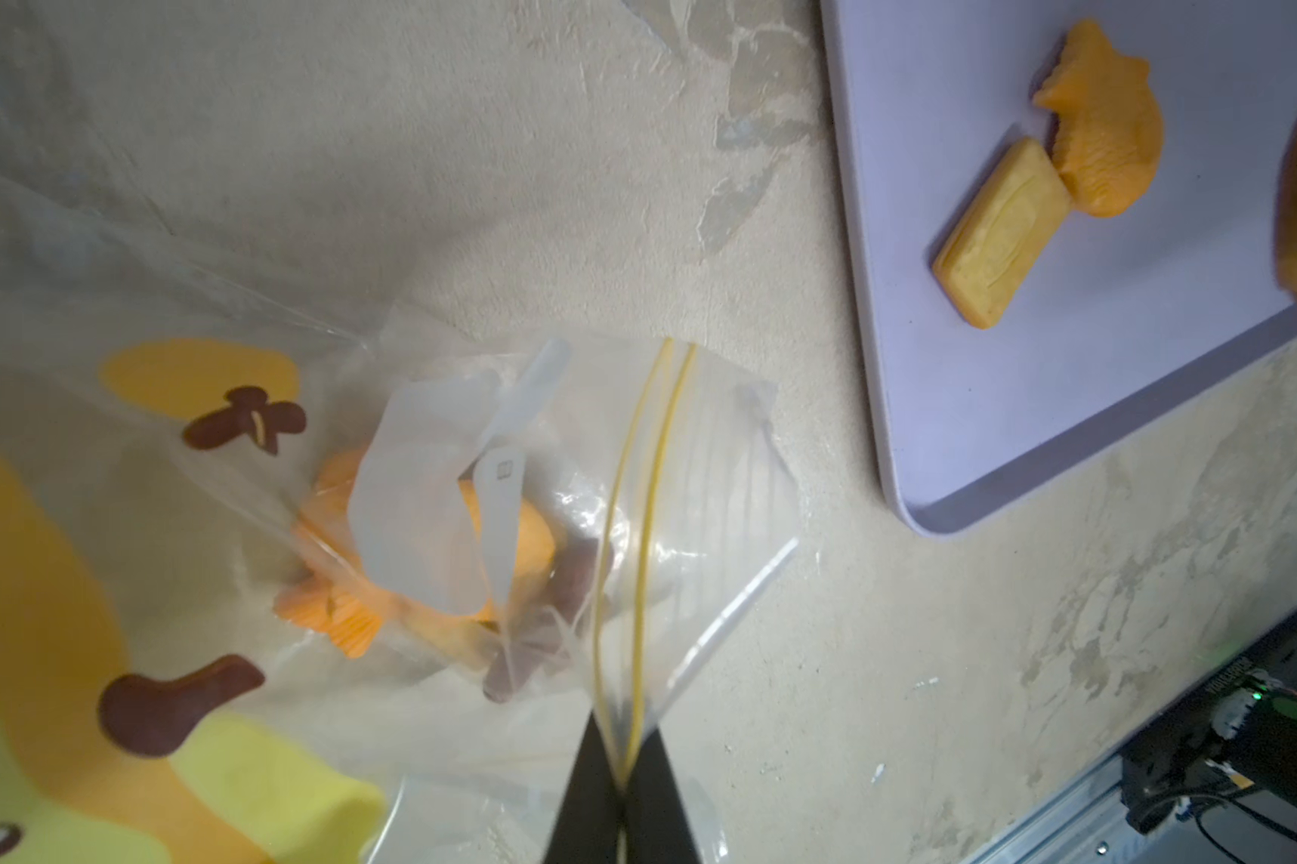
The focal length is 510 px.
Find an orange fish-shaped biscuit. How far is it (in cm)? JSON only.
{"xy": [1103, 118], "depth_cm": 18.5}
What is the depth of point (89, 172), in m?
0.112
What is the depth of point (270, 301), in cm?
12.8
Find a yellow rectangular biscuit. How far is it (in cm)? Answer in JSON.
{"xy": [998, 236], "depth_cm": 18.6}
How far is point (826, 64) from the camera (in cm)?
15.9
